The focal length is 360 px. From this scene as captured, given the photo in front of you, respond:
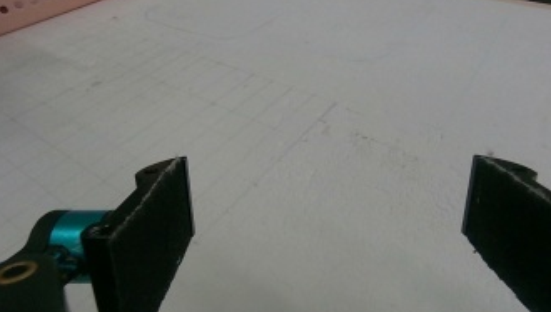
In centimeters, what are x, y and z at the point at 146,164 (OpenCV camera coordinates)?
(-8.1, 0.5, 23.0)

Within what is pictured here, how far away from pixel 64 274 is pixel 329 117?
204 mm

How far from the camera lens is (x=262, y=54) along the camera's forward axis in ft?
1.068

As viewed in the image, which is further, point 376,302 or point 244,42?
point 244,42

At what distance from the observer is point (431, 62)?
0.973 ft

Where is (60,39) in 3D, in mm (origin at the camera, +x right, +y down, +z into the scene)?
(-218, -119, 379)

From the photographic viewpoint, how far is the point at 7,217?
0.680ft

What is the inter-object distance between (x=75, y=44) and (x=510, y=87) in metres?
0.391

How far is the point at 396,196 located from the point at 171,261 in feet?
0.463

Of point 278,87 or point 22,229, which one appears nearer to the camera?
point 22,229

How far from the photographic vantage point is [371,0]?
40.1cm

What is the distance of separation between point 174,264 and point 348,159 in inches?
5.85

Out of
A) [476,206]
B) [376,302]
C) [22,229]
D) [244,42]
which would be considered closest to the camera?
[476,206]

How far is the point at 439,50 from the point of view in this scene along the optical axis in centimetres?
30.9

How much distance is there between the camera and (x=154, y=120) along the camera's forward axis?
0.264 m

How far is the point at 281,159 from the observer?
0.737 ft

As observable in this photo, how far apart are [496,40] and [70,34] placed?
0.416 metres

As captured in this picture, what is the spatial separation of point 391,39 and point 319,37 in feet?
0.216

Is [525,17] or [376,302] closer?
[376,302]

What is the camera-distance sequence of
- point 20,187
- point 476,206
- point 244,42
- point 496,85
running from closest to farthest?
point 476,206 → point 20,187 → point 496,85 → point 244,42

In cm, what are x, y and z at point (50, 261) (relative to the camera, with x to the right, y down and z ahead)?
(-3.9, 1.9, 6.5)

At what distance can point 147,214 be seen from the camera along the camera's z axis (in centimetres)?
7.9

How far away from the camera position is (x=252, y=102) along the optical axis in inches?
10.70
